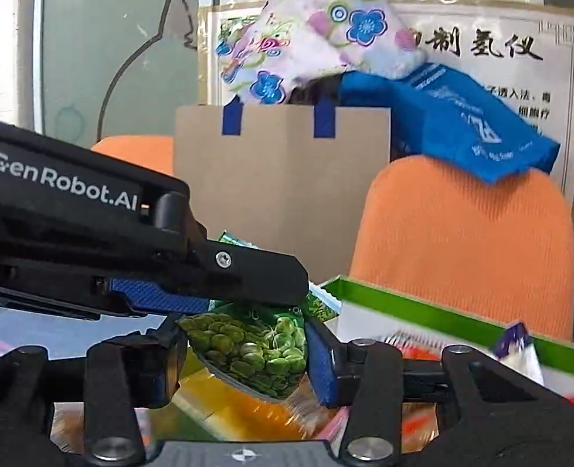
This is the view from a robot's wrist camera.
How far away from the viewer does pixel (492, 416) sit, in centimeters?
6.2 cm
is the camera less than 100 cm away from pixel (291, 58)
Yes
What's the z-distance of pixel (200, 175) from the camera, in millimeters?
792 mm
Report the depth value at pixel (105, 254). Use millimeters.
96 mm
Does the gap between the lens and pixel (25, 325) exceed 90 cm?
No
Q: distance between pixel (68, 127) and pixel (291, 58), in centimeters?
84.6 cm
